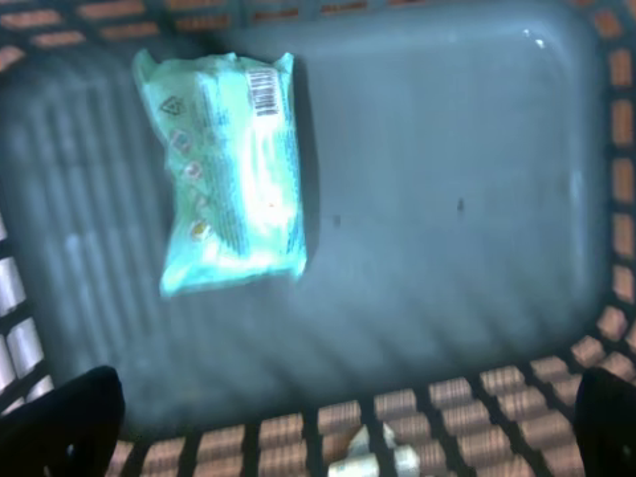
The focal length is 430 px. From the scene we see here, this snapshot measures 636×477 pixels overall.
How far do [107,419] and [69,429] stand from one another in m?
0.013

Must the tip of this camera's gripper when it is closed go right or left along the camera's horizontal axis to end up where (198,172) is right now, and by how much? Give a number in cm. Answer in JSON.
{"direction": "left", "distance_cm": 6.7}

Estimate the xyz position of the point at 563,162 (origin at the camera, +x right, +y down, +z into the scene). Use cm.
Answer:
(16.2, -5.0, 27.4)

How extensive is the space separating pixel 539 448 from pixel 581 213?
154 millimetres

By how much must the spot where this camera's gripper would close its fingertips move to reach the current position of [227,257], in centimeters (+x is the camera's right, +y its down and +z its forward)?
(-5.1, -2.4, 12.9)

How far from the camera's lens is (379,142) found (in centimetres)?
26.3

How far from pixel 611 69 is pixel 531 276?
0.137 metres

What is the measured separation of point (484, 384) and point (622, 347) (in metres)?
0.089

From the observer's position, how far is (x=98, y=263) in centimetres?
26.1

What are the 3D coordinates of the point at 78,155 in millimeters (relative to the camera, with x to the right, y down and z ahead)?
(-135, -47, 249)

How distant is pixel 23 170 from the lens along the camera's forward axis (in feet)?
0.807

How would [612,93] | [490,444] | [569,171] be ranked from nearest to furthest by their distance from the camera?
[490,444] < [612,93] < [569,171]

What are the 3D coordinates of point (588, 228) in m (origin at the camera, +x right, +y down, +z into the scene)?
(0.182, -0.007, 0.278)

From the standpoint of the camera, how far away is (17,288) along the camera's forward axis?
24.0cm

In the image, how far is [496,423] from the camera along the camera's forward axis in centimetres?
23.6

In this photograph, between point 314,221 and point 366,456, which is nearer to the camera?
point 366,456

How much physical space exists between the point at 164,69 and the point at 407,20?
0.452ft

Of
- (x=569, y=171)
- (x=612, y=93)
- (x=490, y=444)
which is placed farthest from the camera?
(x=569, y=171)

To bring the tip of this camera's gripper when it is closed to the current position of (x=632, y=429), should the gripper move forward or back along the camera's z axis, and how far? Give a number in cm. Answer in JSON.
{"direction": "back", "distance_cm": 2.4}

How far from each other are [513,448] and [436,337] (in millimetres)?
83

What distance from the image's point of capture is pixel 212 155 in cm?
23.2

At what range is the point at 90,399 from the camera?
87mm

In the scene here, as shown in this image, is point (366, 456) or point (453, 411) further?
point (453, 411)

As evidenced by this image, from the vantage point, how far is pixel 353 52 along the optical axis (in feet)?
0.829

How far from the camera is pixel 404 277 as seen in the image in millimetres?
278

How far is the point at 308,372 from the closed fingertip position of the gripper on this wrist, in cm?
19.5
